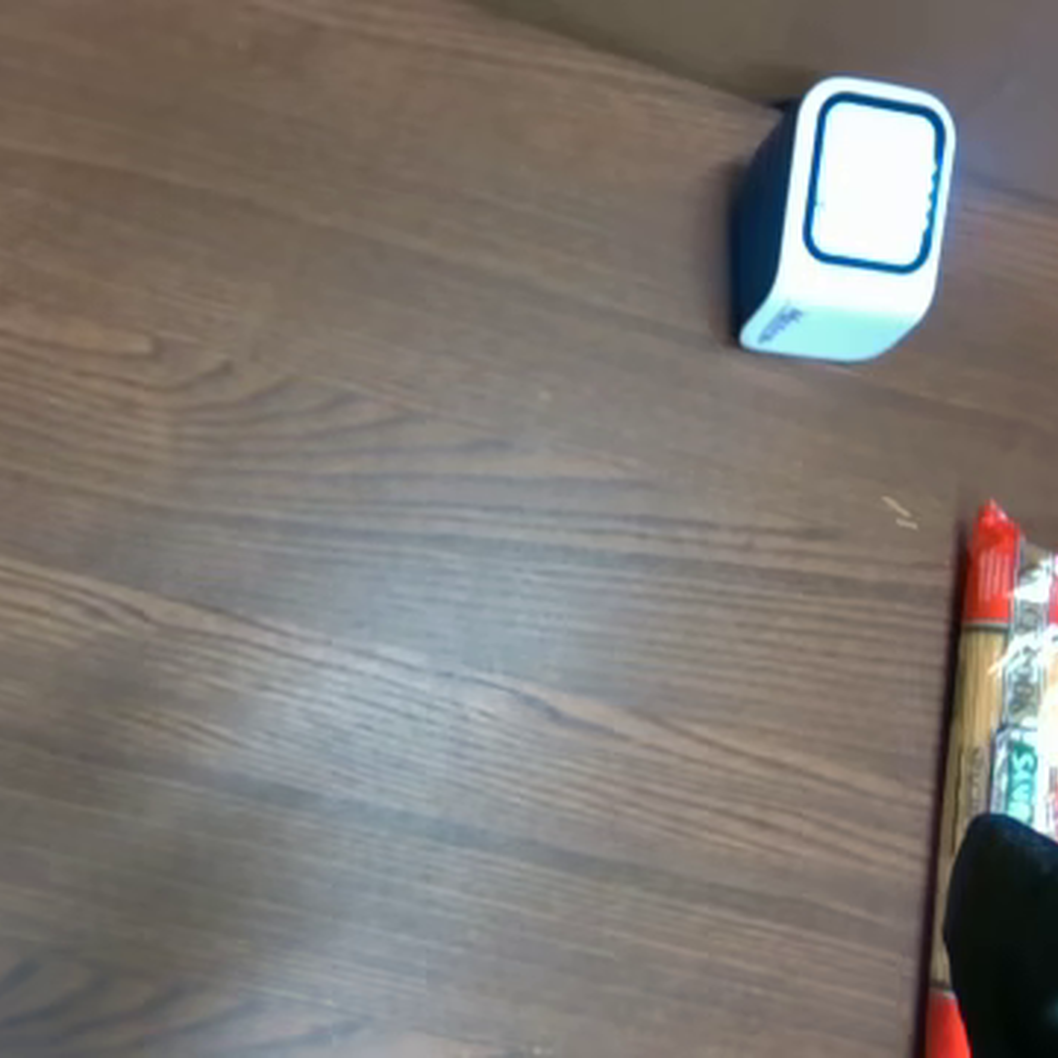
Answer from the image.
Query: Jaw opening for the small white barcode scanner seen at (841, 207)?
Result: To grasp the small white barcode scanner seen at (841, 207), the gripper must open about 10.7 cm.
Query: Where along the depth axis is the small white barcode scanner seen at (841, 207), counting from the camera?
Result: Seen from the camera, the small white barcode scanner seen at (841, 207) lies at a depth of 47.8 cm.
